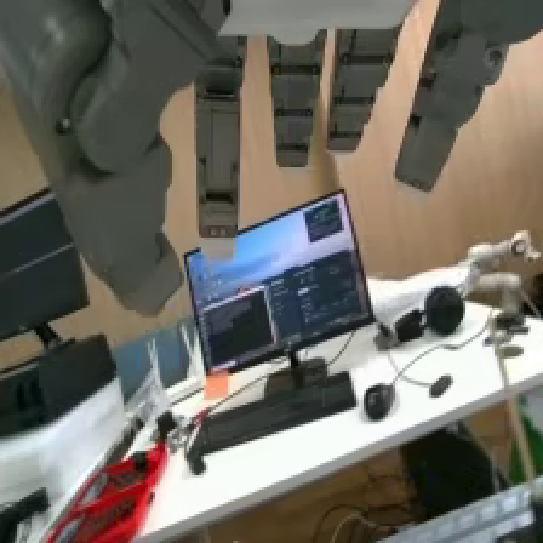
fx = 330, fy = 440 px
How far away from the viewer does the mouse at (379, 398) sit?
72.1 cm
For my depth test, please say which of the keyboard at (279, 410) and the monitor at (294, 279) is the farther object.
the monitor
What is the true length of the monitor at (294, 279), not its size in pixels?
52.4 cm
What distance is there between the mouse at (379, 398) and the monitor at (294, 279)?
39.1 cm
